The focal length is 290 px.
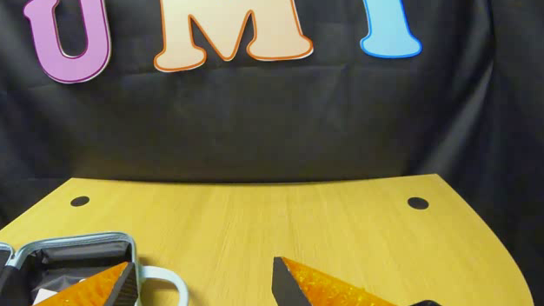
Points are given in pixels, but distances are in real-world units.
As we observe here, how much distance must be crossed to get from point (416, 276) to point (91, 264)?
568 millimetres

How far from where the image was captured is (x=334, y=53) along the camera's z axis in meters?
0.594

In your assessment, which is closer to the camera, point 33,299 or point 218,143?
point 33,299

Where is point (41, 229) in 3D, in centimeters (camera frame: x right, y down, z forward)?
(-52.2, 21.7, 45.5)

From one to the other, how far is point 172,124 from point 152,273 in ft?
1.305

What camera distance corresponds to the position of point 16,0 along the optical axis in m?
0.407

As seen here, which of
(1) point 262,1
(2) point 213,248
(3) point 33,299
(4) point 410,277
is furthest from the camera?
(1) point 262,1

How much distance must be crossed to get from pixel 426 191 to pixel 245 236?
19.03 inches

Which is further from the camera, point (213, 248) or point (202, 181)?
point (202, 181)

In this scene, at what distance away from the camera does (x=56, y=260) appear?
33.7 cm

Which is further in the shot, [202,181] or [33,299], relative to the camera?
[202,181]

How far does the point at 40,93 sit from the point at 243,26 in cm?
57.9

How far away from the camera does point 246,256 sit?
468 millimetres

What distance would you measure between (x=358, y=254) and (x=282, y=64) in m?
0.468

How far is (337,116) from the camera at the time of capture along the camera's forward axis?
2.127ft

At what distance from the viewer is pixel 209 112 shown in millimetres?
620

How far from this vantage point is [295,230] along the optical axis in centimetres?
53.7

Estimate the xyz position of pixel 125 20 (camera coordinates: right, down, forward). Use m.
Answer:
(-0.322, -0.359, 0.511)

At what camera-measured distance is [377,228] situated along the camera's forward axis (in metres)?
0.533

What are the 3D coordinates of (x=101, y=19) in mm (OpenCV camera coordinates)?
(-378, -363, 485)

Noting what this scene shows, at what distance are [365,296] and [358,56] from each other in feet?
2.010

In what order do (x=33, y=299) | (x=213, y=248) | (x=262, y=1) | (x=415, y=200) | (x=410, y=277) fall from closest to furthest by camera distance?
(x=33, y=299), (x=410, y=277), (x=213, y=248), (x=262, y=1), (x=415, y=200)

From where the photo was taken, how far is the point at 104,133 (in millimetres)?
615
